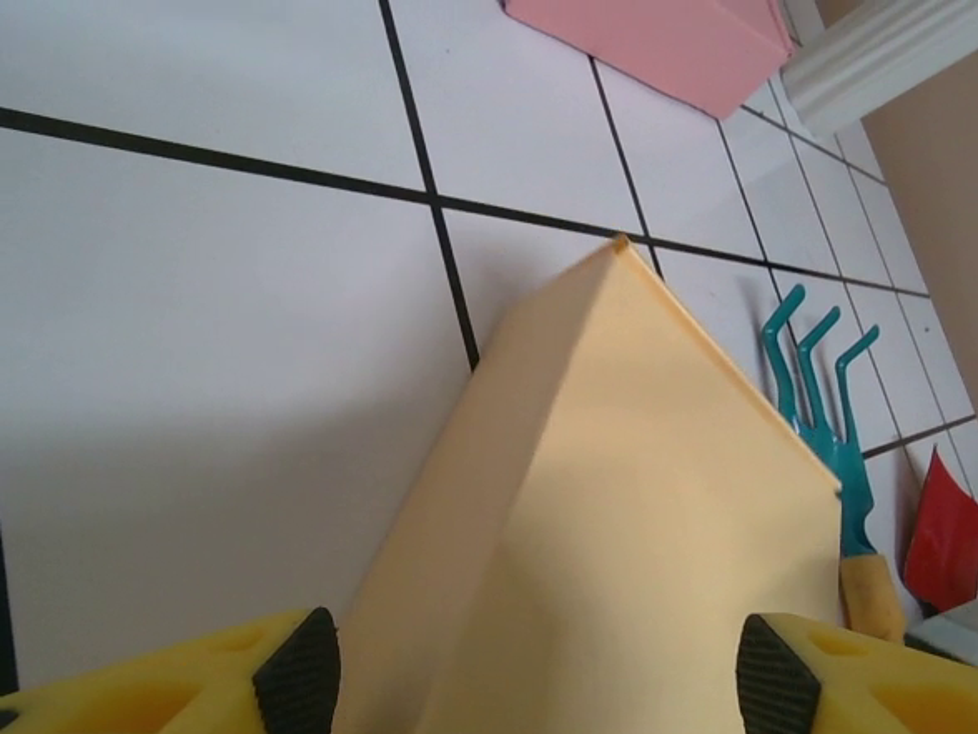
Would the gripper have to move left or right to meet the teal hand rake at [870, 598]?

Right.

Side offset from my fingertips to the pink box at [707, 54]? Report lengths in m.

0.073 m right.

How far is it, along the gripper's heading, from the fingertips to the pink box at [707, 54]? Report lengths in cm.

24.6 cm.

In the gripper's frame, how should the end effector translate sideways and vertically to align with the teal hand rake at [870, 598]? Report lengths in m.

0.128 m right, then 0.105 m down.

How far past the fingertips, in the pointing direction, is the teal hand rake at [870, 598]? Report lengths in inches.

4.8 in.

